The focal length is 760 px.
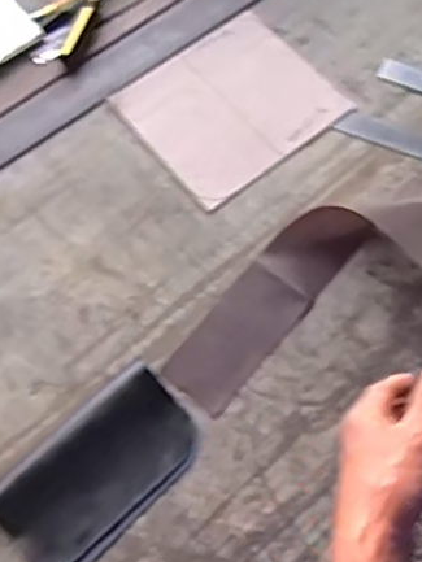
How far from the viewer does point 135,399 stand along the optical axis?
0.63 metres

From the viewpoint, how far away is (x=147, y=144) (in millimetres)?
743

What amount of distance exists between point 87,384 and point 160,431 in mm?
76

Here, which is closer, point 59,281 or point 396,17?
point 59,281

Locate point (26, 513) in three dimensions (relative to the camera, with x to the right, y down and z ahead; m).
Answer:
(-0.144, 0.180, 0.599)

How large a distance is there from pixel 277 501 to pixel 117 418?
0.14 m

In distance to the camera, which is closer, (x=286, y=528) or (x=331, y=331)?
(x=286, y=528)

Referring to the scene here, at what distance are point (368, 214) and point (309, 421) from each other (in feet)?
0.61

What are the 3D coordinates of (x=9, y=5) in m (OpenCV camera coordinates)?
(-0.223, -0.305, 0.805)

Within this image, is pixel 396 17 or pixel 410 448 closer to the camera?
pixel 410 448

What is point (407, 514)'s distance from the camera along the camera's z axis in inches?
18.32

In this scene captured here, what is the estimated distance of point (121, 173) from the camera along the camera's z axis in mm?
727

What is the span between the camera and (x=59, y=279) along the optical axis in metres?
0.69

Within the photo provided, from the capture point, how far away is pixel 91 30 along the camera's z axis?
0.81m

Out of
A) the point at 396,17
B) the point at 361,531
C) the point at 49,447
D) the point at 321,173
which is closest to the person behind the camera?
the point at 361,531

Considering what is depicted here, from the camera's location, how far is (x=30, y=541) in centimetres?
60.0

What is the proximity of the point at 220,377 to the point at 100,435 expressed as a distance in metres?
0.11

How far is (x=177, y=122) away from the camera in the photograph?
75.2cm

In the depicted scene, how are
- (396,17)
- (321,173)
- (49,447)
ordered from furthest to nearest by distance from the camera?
1. (396,17)
2. (321,173)
3. (49,447)

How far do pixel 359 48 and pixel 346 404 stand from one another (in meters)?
0.39

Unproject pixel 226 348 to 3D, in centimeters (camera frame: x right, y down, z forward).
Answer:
(1.3, 5.8, 66.5)

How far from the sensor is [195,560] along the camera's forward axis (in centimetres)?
60.1
